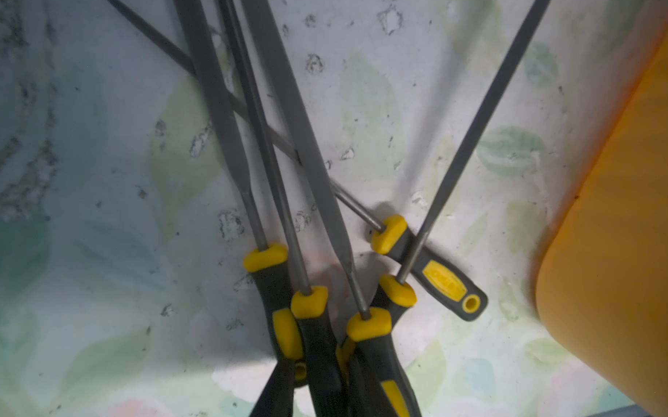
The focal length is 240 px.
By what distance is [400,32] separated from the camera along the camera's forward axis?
3.53 inches

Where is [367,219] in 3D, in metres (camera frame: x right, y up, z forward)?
(0.013, -0.004, 0.100)

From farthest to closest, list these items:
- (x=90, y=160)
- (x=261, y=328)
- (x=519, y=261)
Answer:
(x=519, y=261) → (x=261, y=328) → (x=90, y=160)

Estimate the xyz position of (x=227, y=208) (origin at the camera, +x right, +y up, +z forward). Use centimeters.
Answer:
(-4.0, 0.0, 9.0)

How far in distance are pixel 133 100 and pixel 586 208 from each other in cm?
18.3

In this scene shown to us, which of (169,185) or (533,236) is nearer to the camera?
(169,185)

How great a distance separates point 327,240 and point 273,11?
76mm

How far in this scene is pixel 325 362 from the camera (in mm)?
84

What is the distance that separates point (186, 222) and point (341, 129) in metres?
0.066

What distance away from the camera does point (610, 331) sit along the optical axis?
3.73 inches

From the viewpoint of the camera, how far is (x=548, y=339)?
141mm

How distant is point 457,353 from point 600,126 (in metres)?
0.119

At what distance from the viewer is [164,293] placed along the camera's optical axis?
0.092m

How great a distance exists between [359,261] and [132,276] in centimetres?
8.8

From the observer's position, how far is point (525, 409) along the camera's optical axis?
151 mm

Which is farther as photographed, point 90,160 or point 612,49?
point 612,49

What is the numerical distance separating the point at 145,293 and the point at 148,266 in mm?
11

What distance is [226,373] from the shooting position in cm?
10.4

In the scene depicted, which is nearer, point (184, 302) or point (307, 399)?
point (184, 302)

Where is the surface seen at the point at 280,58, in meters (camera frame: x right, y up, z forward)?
(-0.018, 0.046, 0.081)

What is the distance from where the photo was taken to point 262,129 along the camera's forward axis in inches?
3.30

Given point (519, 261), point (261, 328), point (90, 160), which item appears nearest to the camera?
point (90, 160)

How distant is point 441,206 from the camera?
98 mm
